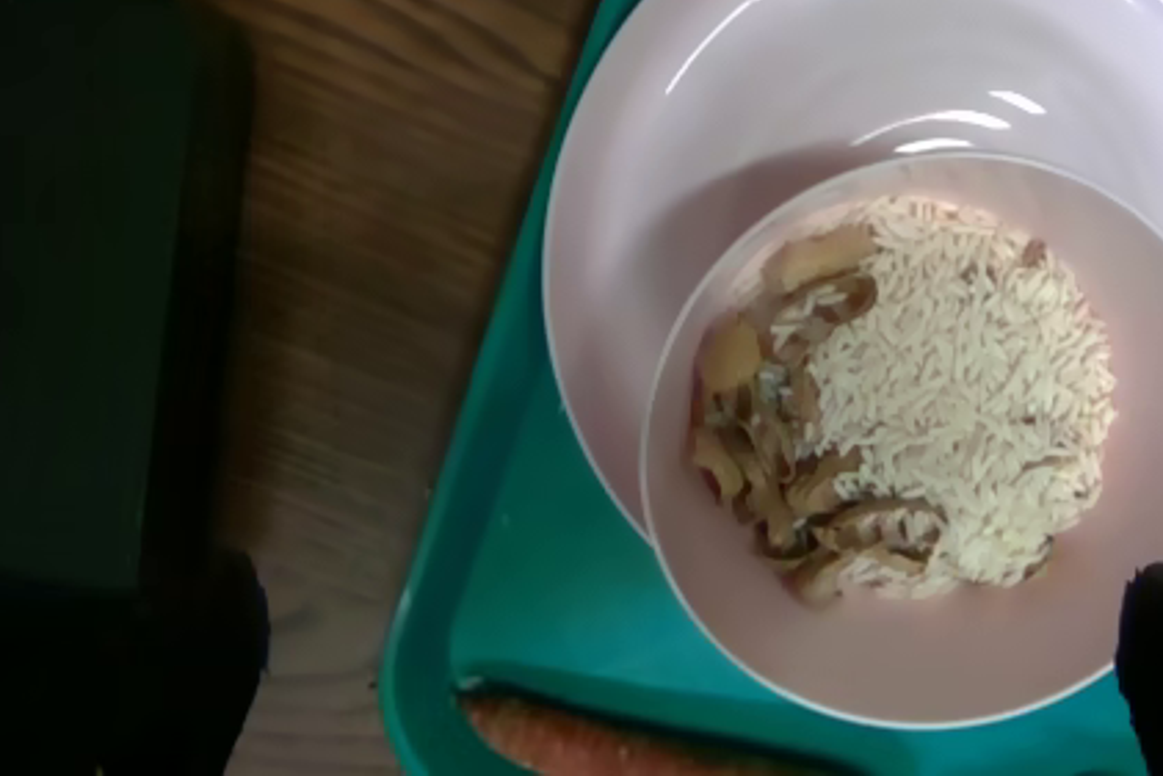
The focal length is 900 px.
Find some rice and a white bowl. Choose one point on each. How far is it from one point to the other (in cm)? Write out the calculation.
Rice: pixel (965, 379), depth ≈ 20.1 cm
White bowl: pixel (954, 661), depth ≈ 20.0 cm
Difference across the image ≈ 6.3 cm
Depth difference = 20.1 - 20.0 = 0.1 cm
Straight-line distance = √(difference across the image² + depth difference²) = √(6.3² + 0.1²) = 6.3 cm
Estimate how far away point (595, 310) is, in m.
0.206
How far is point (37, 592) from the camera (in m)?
0.227
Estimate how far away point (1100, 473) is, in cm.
20.7
